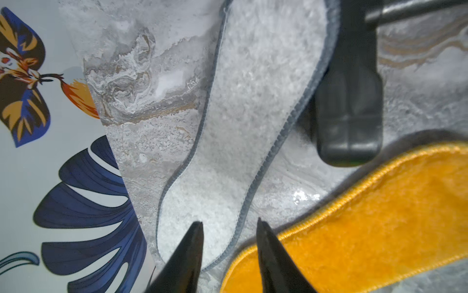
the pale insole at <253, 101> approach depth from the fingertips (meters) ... 0.048
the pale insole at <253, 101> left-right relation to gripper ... right
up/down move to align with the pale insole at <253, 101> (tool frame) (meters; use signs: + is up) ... 0.059
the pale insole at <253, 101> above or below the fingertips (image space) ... above
